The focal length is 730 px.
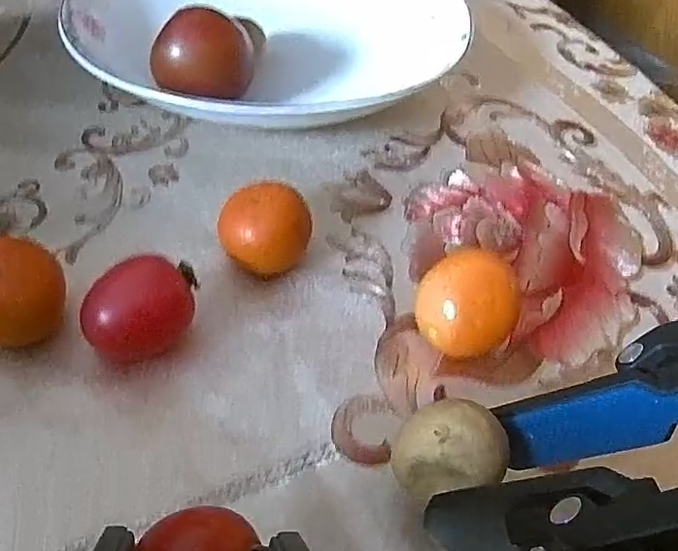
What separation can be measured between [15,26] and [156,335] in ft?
0.75

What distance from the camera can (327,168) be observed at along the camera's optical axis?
0.920ft

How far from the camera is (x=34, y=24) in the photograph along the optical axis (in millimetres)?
336

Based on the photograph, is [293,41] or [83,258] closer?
[83,258]

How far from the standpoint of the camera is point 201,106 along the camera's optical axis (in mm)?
247

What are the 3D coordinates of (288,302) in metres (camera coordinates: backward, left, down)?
(-0.234, 0.016, 0.009)

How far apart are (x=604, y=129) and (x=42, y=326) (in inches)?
10.15

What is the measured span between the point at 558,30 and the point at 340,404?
278 mm

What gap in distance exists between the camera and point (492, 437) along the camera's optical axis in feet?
0.55

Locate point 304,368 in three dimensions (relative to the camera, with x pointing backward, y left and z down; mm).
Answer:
(-218, 10, 28)

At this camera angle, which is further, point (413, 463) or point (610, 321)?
point (610, 321)

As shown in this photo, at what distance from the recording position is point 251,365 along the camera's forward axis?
21.7 cm

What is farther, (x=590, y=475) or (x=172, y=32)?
(x=172, y=32)

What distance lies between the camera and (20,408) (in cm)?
19.5

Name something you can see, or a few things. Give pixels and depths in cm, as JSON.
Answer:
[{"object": "bowl", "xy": [429, 24], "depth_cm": 32.4}]

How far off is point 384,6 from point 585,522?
28.9 cm

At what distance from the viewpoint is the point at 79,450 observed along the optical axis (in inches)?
7.46

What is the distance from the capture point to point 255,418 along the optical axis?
0.672ft
